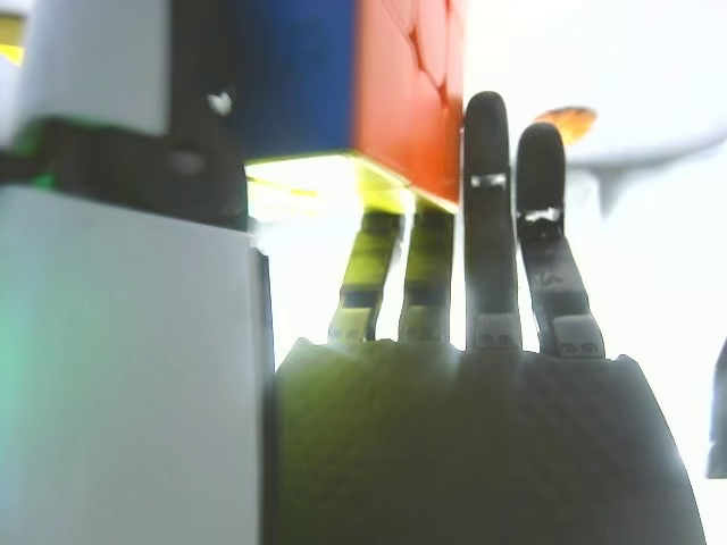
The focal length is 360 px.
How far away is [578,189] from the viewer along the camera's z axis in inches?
12.47

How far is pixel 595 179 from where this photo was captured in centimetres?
31.2
